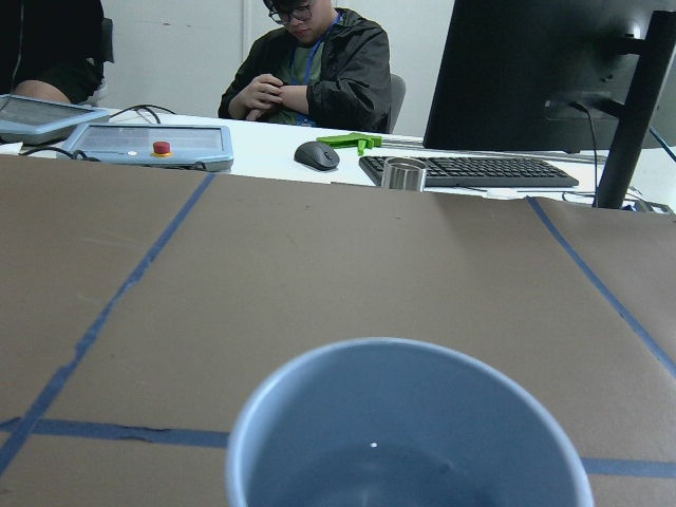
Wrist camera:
Could you figure out which of the spot at pixel <67, 114> and the spot at pixel <394, 97> is farther away?
(A) the spot at pixel <67, 114>
(B) the spot at pixel <394, 97>
=> (B)
Of the spot at pixel <258, 282> and the spot at pixel <494, 89>, is the latter farther from the camera?
(A) Yes
(B) No
=> (A)
From where the camera stands, is the spot at pixel <507, 71> or the spot at pixel <17, 208> closer?
(A) the spot at pixel <507, 71>
(B) the spot at pixel <17, 208>
=> (B)
Estimate the camera's range to the spot at pixel <389, 201>.
(A) 29.3 cm
(B) 58.0 cm
=> (B)
If you measured straight from the spot at pixel <389, 201> to the spot at pixel <17, 208> with a ruler, what would you get?
(A) 38.7 cm
(B) 17.7 cm
=> (A)
Roughly how far is the spot at pixel <258, 282> from the spot at pixel <67, 114> in the actual scene?
(A) 86.8 cm
(B) 132.9 cm
=> (A)
